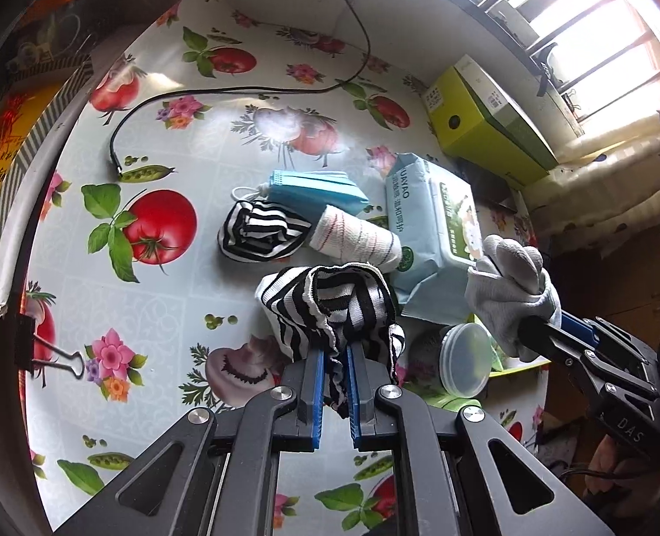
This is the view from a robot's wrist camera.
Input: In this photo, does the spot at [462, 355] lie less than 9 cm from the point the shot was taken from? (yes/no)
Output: no
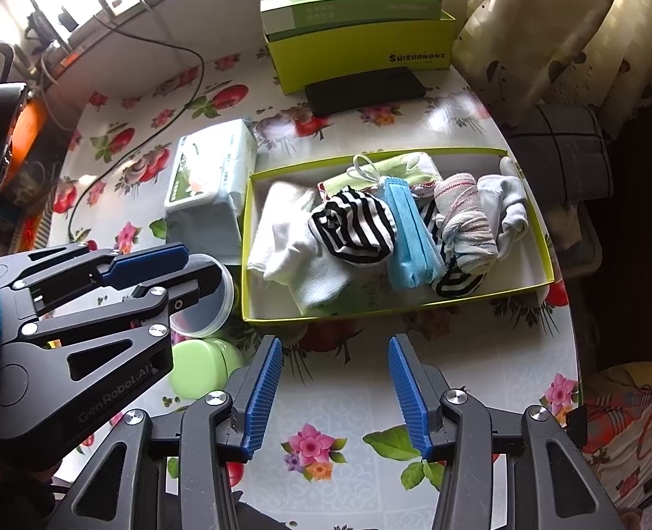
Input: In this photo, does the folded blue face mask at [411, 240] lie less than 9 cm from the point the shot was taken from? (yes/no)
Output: no
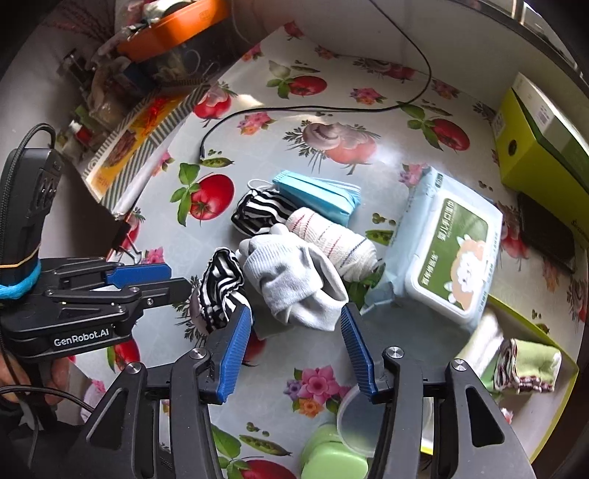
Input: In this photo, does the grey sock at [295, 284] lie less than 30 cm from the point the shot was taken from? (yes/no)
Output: yes
